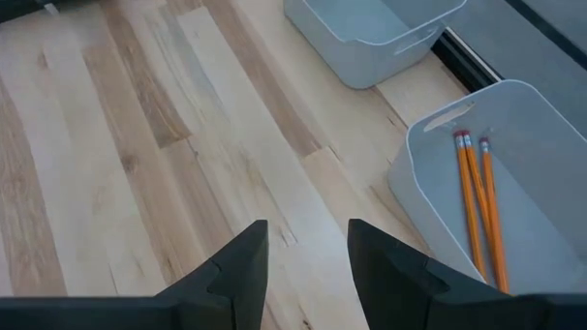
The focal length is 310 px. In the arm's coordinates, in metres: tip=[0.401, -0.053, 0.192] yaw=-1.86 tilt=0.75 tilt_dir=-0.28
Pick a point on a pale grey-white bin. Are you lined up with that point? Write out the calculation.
Pale grey-white bin: at (539, 146)
Going straight down, the gripper lands at: (292, 277)
Error right in the image ≈ 0.234 m
Error up in the image ≈ 0.115 m
Image right, in the arm's axes = (cos(yaw), sin(yaw)) = (cos(-1.86), sin(-1.86)) = (-0.285, -0.958)
Image up, in the arm's axes = (-sin(yaw), cos(yaw)) = (0.958, -0.285)
Move = error right * image right + error up * image up = 0.234 * (-0.285, -0.958) + 0.115 * (0.958, -0.285) = (0.043, -0.257) m
New position = tip + move = (0.401, -0.053) + (0.043, -0.257) = (0.444, -0.310) m
Distance to move = sqrt(0.043^2 + (-0.257)^2) = 0.261 m
Lined up (within 0.02 m)? 0.261 >= 0.02, so no
